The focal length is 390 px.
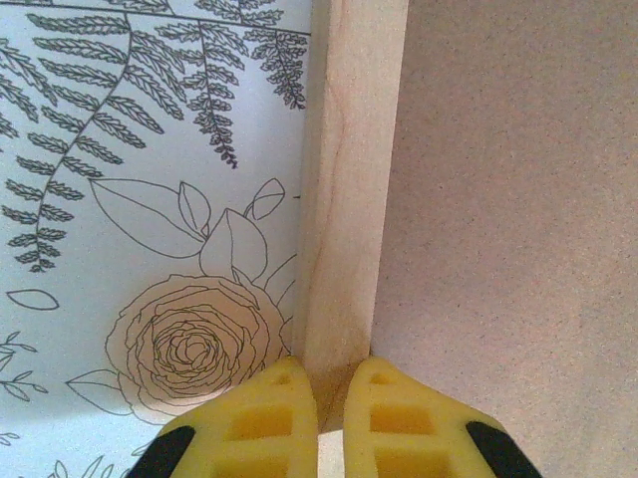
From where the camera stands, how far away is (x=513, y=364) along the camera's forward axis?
0.370 ft

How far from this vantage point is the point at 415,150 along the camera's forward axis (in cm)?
8.9

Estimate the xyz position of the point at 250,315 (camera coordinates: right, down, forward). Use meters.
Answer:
(-0.017, 0.018, 0.094)

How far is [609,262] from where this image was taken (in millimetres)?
112

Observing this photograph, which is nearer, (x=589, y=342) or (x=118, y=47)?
(x=118, y=47)

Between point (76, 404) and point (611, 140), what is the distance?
149 mm

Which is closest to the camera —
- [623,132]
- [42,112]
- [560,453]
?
[42,112]

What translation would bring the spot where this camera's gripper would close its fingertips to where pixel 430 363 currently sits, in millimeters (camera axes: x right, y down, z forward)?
(28, 0, 12)

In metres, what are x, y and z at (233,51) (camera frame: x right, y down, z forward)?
(-0.018, -0.039, 0.079)

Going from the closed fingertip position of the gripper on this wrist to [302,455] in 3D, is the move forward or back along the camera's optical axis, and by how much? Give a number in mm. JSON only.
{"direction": "back", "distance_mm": 38}

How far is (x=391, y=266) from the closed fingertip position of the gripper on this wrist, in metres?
0.03

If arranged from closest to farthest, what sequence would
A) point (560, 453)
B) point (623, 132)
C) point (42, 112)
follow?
point (42, 112), point (623, 132), point (560, 453)

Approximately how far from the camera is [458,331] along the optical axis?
105 mm

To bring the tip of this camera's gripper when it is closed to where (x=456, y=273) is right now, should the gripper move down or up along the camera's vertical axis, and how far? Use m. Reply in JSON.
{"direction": "up", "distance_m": 0.026}

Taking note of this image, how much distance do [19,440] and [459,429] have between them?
9.5 centimetres

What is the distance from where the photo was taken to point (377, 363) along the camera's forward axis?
0.283 ft

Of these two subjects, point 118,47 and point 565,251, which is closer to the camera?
point 118,47

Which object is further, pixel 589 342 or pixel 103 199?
pixel 589 342

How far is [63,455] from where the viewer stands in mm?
91

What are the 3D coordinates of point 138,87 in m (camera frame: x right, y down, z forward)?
(-0.036, -0.030, 0.076)

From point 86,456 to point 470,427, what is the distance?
0.09m

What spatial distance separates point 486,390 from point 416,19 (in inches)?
3.97

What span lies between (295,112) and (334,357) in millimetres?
55

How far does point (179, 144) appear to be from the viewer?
0.265 ft

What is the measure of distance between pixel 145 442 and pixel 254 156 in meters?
0.07

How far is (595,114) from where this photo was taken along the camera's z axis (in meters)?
0.10

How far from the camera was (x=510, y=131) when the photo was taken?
94 mm
